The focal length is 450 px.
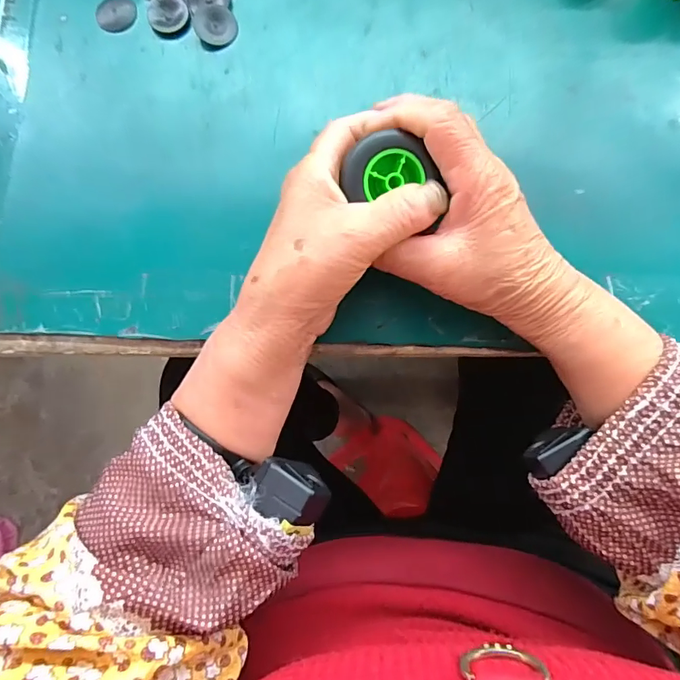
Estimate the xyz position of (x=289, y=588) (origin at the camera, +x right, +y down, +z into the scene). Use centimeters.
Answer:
(-2.9, 14.4, 26.3)

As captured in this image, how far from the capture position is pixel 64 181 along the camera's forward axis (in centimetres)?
28.3

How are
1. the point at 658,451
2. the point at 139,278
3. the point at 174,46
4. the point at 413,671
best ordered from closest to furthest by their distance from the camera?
1. the point at 413,671
2. the point at 658,451
3. the point at 139,278
4. the point at 174,46

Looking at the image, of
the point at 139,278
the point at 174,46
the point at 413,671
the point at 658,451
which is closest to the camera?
the point at 413,671

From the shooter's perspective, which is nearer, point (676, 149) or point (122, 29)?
point (676, 149)

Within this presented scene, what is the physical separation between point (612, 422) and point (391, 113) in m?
0.18

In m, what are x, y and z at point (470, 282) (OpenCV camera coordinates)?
(0.062, -0.028, 0.213)

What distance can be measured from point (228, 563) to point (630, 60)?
14.76 inches

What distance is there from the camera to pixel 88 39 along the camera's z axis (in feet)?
1.00

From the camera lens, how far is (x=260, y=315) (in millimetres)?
206

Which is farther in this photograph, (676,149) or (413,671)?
(676,149)

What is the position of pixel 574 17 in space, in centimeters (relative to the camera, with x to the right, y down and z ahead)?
(15.8, -21.8, 29.7)

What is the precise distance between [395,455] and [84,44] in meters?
0.57

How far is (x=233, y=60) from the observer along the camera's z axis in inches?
11.75

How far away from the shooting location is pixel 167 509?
206 mm

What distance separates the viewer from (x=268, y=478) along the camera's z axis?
0.21 m

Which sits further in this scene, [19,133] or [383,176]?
[19,133]

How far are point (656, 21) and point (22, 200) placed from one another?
16.87 inches

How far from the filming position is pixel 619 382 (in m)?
0.21

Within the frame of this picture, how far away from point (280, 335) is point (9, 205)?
21.1 centimetres

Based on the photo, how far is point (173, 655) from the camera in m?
0.19

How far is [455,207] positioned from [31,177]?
0.864ft

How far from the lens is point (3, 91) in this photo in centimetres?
29.8
